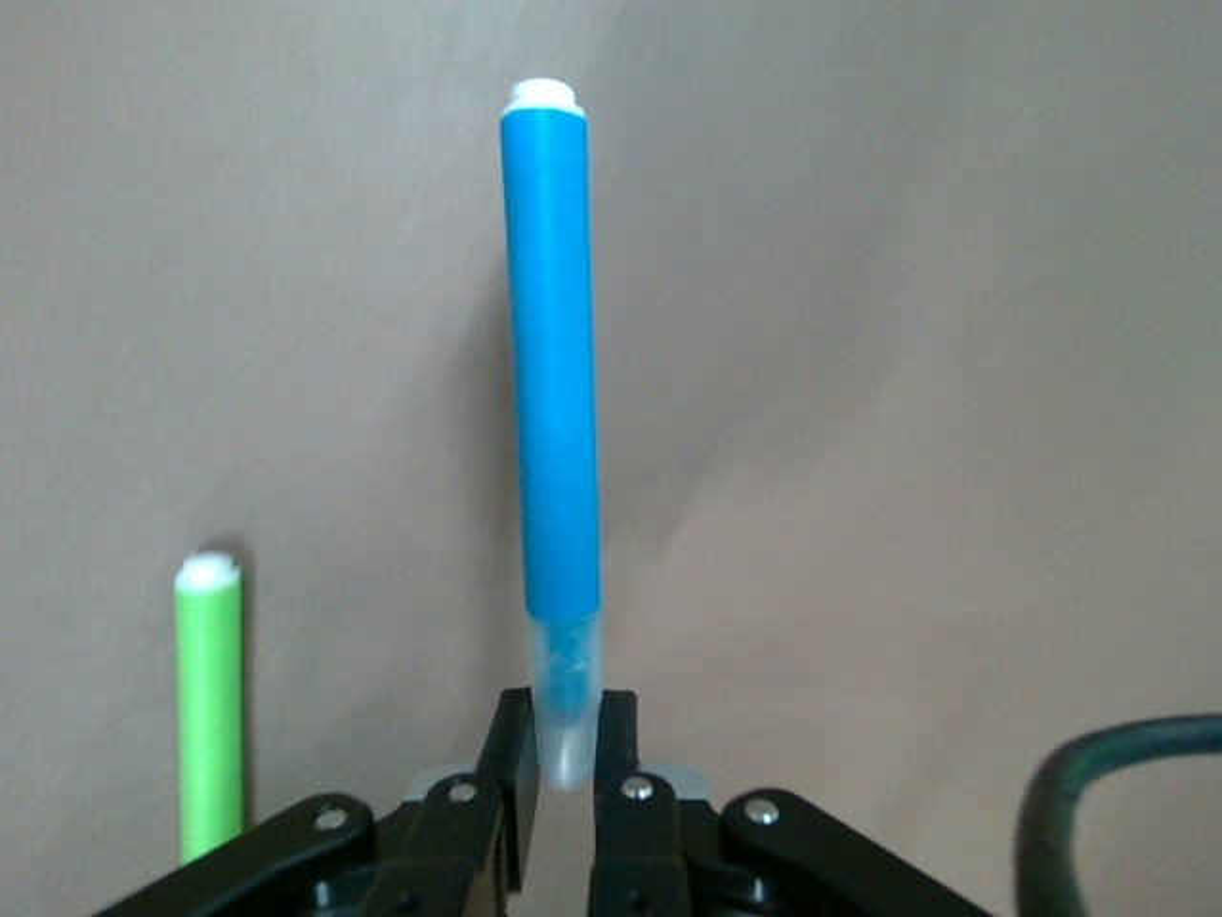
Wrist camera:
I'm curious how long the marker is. Roughly 12.9 centimeters
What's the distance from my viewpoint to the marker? Roughly 12.2 centimeters
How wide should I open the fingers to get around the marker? Roughly 1.3 centimeters
